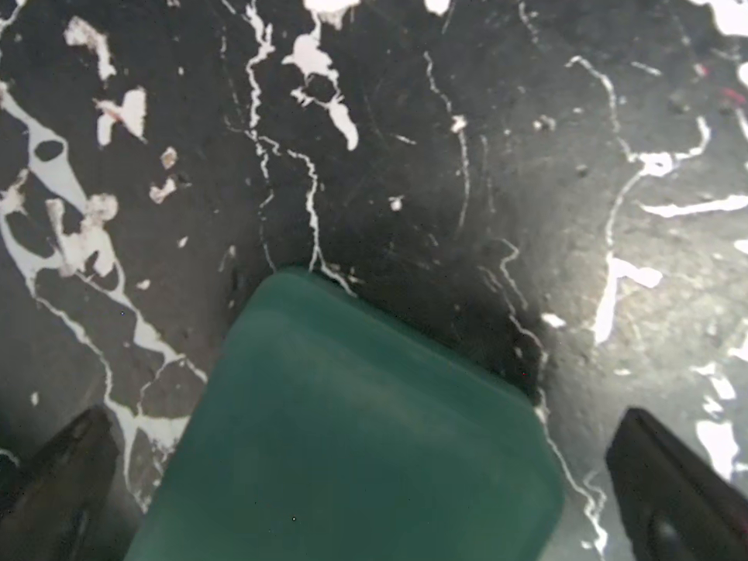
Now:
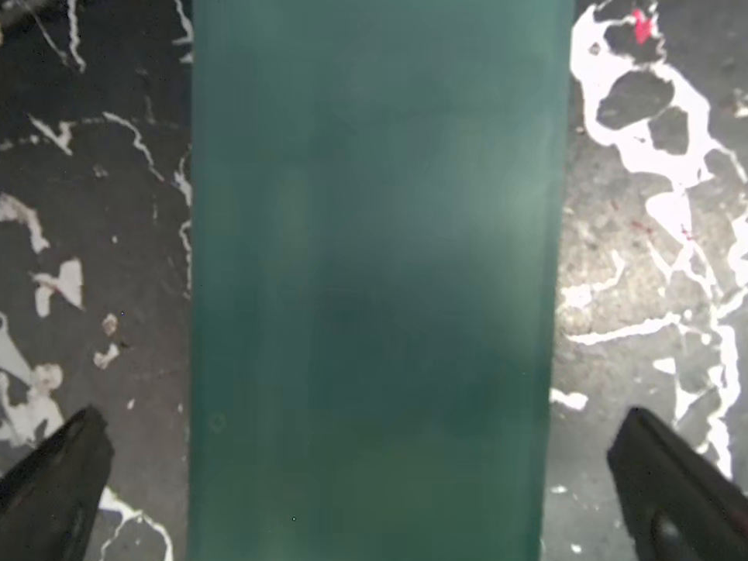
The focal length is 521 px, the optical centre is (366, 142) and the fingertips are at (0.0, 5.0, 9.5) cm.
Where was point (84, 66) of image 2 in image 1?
out of view
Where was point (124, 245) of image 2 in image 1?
[190, 77]
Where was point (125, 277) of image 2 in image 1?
[188, 111]
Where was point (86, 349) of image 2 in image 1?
[143, 182]
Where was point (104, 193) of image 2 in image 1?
[174, 22]
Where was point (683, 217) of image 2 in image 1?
out of view
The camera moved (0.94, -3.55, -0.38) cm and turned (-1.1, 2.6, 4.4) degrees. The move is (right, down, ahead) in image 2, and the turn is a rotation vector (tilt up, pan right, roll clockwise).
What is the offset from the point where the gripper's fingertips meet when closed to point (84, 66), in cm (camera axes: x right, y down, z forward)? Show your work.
Match in image 1: out of view, so can't triangulate
Estimated depth: about 11.9 cm
Right of the camera = (x - centre x) * depth / focal length = (84 - 366) * 11.9 / 521 = -6.4 cm
Down from the camera = (y - centre y) * depth / focal length = (66 - 142) * 11.9 / 521 = -1.7 cm
From the fingertips = (right, down, depth) - fingertips = (-6.4, -1.7, 11.9) - (0.0, 5.0, 9.5) = (-6.4, -6.7, 2.4) cm
Between the fingers? no
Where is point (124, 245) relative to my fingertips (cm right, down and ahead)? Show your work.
Match in image 1: (190, 77)
Lens distortion: small
With the camera's turn undone = (190, 77) rotated by (1.1, -2.6, -4.4) degrees = (158, 81)
Disparity in y = 81 - 245 = -164 px
Pixels from centre = 81 - 142 = -61 px
Depth = (focal length * move down - pixels from centre * move ahead) / disparity = (521 * (-3.55) - (-61) * (-0.38)) / (-164) = (-1849.55 - 23.18) / (-164) = -1872.73 / (-164) = 11.4 cm
Right of the camera: about -5.3 cm
Down from the camera: about 2.1 cm
From the fingertips = (right, down, depth) - fingertips = (-5.3, 2.1, 11.4) - (0.0, 5.0, 9.5) = (-5.3, -2.9, 1.9) cm
Between the fingers? no
